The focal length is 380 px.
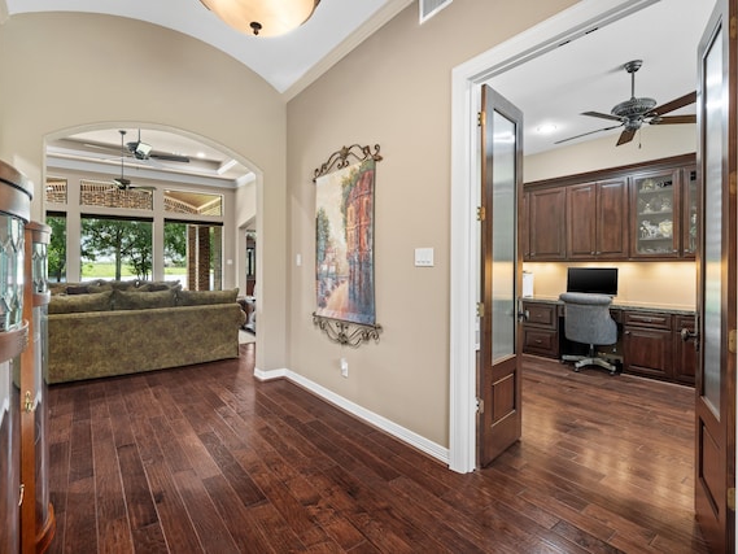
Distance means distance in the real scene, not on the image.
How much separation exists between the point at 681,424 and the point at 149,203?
9689mm

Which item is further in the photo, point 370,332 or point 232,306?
point 232,306

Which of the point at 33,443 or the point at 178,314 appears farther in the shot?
the point at 178,314

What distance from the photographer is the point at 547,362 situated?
197 inches

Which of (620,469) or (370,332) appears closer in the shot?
(620,469)

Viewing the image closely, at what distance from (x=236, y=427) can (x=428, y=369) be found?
1.56 m

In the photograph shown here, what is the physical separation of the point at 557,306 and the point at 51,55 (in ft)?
19.5

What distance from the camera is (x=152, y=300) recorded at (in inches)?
177

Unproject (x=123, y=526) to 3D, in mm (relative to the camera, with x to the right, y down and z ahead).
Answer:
(-1163, 1182, 1797)

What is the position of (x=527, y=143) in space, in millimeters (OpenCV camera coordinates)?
(2266, -1913, 5405)

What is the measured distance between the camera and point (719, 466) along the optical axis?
1522 mm

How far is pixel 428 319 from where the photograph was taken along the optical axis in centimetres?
255

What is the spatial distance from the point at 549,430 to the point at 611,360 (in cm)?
246

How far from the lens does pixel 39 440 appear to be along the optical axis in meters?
1.53

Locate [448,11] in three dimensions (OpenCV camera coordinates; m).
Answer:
(0.50, -1.69, 2.40)

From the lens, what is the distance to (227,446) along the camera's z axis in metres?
2.59

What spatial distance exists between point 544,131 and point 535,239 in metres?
1.54

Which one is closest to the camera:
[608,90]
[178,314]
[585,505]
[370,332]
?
[585,505]

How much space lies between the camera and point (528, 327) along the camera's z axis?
5382mm

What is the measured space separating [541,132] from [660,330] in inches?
111

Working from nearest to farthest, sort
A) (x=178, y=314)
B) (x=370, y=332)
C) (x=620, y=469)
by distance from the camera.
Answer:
(x=620, y=469) → (x=370, y=332) → (x=178, y=314)

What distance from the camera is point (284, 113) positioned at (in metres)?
4.30

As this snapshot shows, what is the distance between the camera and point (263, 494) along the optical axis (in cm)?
205
